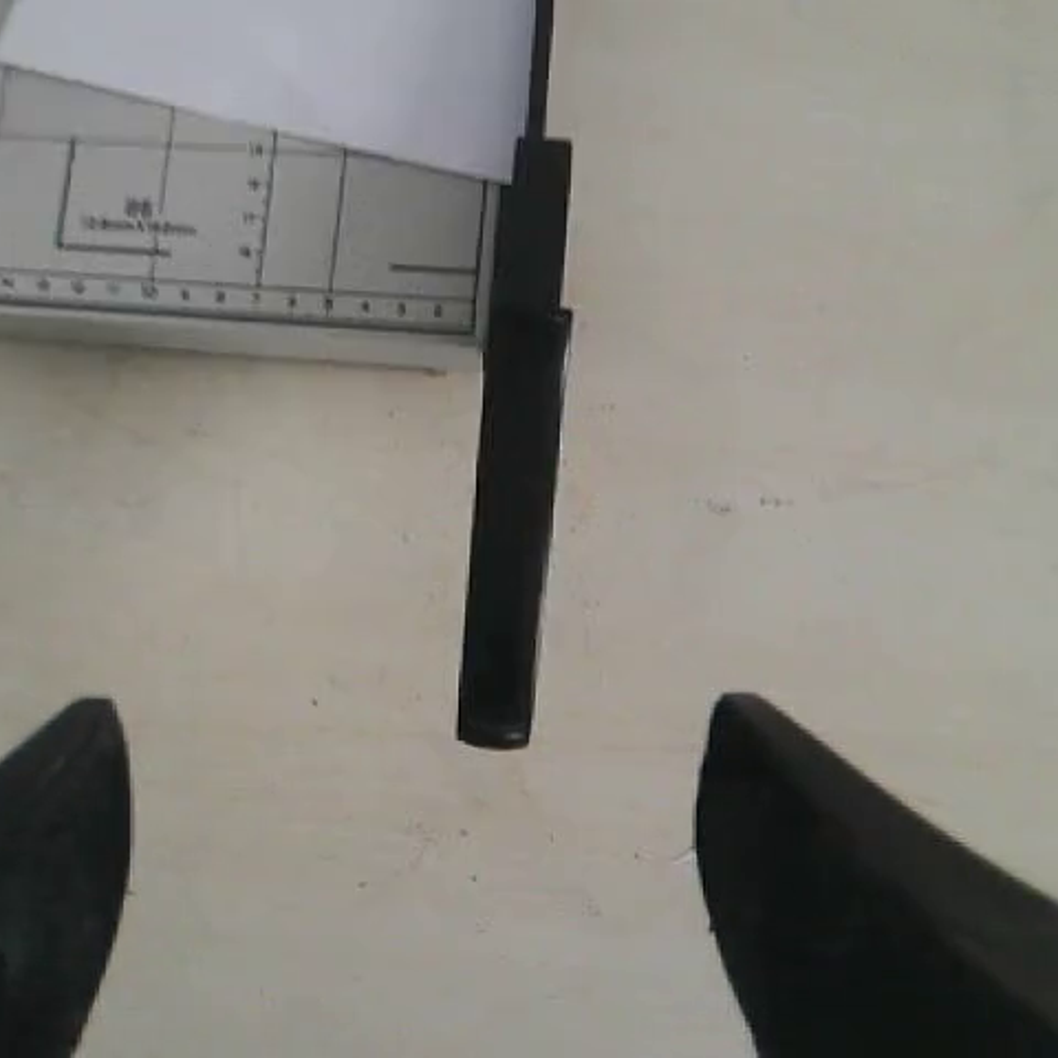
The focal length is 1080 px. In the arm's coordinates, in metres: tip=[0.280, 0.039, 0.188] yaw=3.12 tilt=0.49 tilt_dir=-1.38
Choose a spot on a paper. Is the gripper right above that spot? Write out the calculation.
Paper: pixel (419, 82)
Spot straight below the gripper: (457, 706)
Offset right in the image ≈ -0.018 m
Offset up in the image ≈ 0.166 m
Image right, in the arm's axes = (cos(yaw), sin(yaw)) = (cos(3.12), sin(3.12)) = (-1.000, 0.022)
Image up, in the arm's axes = (-sin(yaw), cos(yaw)) = (-0.022, -1.000)
Move = offset right × image right + offset up × image up = -0.018 × (-1.000, 0.022) + 0.166 × (-0.022, -1.000) = (0.014, -0.166) m
New position = tip + move = (0.280, 0.039) + (0.014, -0.166) = (0.294, -0.127) m
Distance to move = √(0.014² + (-0.166)²) = 0.167 m
Lined up (within 0.02 m)? 0.167 ≥ 0.02, so no
